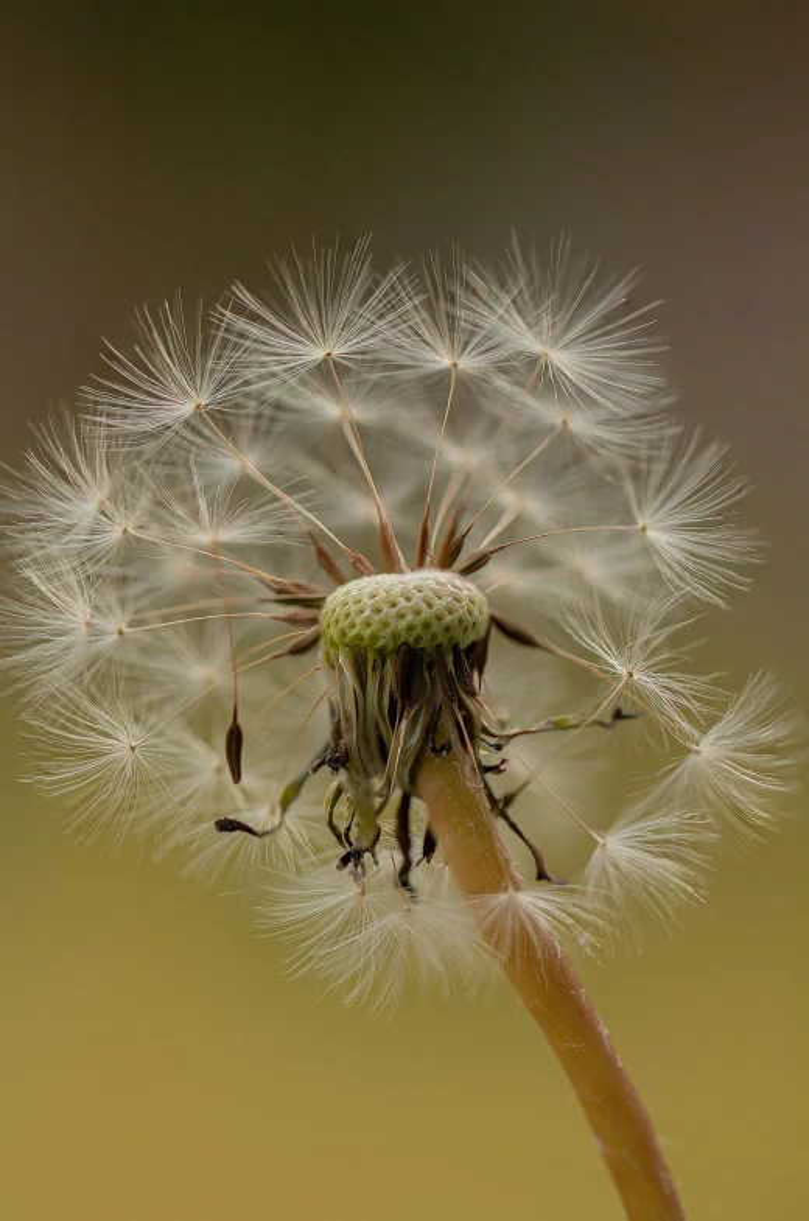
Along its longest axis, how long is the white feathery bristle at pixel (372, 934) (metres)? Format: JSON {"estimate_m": 0.012}
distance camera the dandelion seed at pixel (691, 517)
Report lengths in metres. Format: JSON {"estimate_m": 0.096}
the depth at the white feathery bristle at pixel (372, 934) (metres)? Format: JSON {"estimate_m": 0.089}
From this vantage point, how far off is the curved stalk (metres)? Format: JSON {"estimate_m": 0.081}
